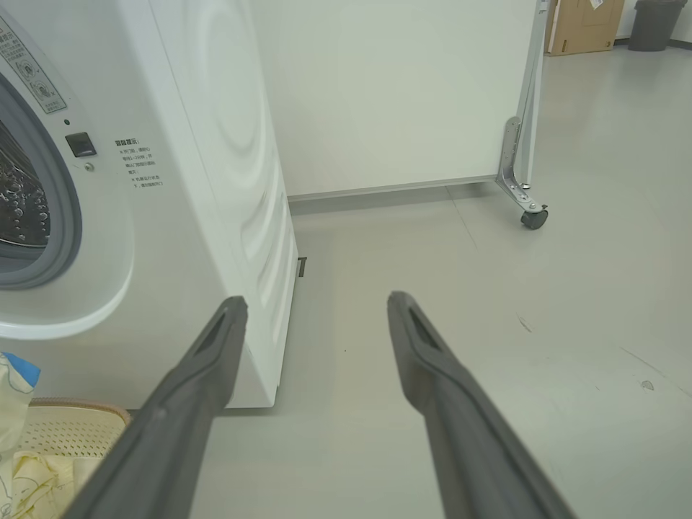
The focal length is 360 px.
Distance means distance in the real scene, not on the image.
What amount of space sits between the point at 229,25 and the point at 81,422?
591 millimetres

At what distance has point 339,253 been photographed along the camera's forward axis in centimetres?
91.6

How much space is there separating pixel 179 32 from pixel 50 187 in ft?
0.66

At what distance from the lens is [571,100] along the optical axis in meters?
1.66

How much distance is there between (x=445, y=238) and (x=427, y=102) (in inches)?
13.29

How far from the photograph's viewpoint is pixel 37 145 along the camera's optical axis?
1.002ft

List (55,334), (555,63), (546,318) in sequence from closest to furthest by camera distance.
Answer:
(55,334) < (546,318) < (555,63)

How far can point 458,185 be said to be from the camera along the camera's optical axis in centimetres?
113.1

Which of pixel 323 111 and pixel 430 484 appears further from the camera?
pixel 323 111

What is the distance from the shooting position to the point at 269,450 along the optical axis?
53.3 cm

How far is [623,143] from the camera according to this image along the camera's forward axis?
1.25 metres

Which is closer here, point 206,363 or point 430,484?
point 206,363

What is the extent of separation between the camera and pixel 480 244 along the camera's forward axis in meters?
0.90

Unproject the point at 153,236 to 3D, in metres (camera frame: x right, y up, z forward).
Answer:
(-0.197, 0.024, 0.353)

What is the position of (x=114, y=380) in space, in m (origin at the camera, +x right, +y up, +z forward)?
(-0.350, -0.185, 0.514)

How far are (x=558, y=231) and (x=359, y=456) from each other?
28.42 inches

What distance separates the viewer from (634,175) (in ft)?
3.54

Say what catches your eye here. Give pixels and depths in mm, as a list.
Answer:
- cardboard box (581, 26): 2359 mm
- bin (654, 22): 2322 mm
- castor (534, 216): 906 mm
